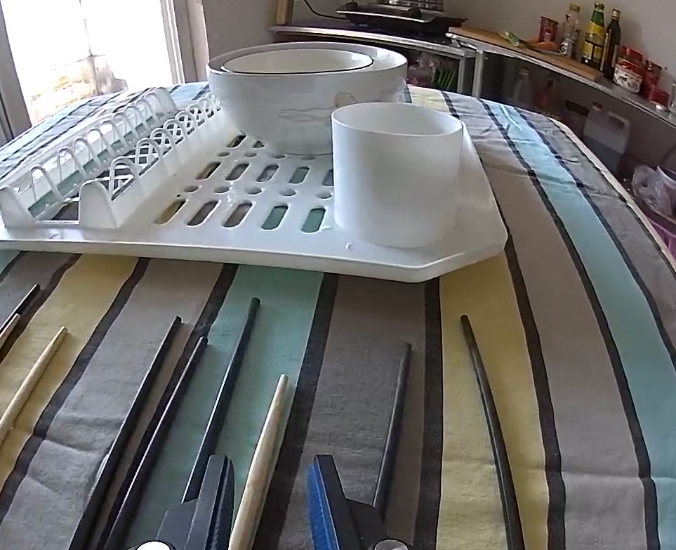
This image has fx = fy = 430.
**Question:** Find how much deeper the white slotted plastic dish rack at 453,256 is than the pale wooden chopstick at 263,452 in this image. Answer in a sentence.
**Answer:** The range offset of the white slotted plastic dish rack at 453,256 beyond the pale wooden chopstick at 263,452 is 6.8 centimetres.

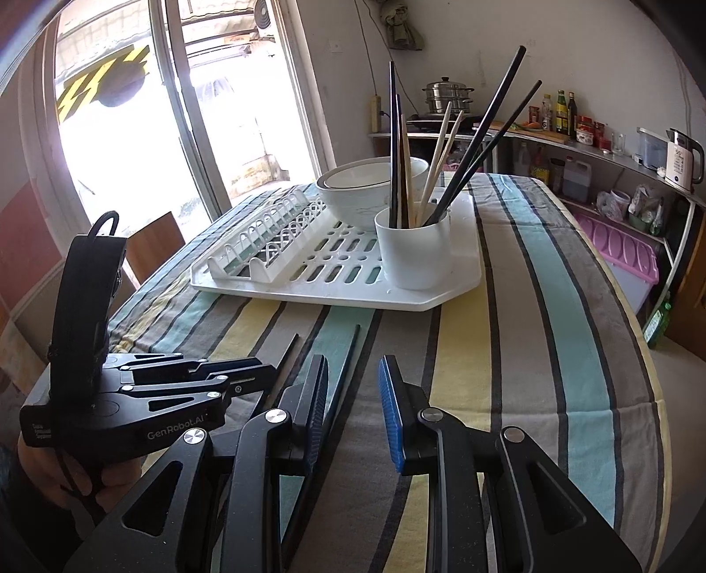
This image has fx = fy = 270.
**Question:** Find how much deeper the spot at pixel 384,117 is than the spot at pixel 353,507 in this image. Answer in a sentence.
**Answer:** The range offset of the spot at pixel 384,117 beyond the spot at pixel 353,507 is 127.8 centimetres.

